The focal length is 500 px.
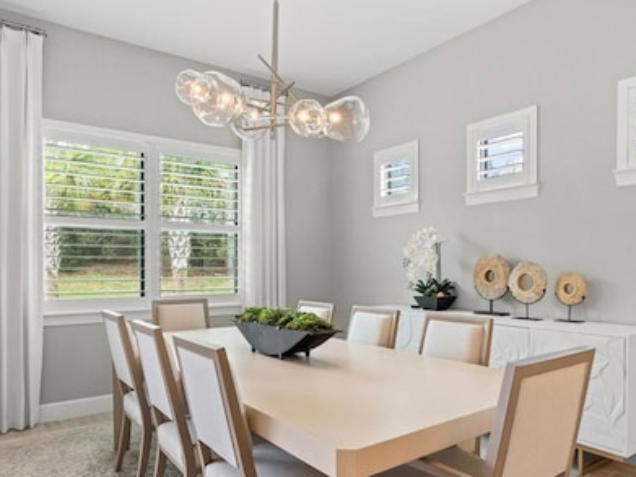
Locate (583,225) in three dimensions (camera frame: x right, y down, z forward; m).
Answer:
(1.68, -0.08, 3.04)

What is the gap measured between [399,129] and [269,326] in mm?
2795

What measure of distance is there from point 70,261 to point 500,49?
3.62m

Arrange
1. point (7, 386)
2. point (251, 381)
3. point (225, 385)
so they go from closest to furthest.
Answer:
point (225, 385) → point (251, 381) → point (7, 386)

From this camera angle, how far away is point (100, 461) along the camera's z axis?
3.01m

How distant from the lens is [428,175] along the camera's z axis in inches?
167

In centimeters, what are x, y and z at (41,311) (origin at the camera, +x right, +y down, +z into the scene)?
(-200, 55, 379)

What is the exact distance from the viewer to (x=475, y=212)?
377 cm

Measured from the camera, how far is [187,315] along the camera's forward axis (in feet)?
11.8

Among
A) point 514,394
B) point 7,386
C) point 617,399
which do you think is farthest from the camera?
point 7,386

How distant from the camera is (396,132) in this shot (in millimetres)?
4617

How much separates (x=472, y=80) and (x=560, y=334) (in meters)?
2.14

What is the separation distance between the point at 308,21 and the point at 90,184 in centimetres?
212

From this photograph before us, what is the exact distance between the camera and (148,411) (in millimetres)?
2465

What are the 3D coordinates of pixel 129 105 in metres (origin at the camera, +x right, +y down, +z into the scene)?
(-1.53, -1.08, 4.35)

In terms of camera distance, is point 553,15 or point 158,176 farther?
point 158,176

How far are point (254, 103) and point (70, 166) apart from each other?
2.16 m

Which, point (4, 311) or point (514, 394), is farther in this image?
point (4, 311)

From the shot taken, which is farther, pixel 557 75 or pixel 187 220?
pixel 187 220

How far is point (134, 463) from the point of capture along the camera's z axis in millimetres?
2976

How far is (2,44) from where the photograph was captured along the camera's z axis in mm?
3803

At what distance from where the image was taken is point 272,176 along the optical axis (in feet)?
16.2

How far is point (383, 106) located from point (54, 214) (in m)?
2.93
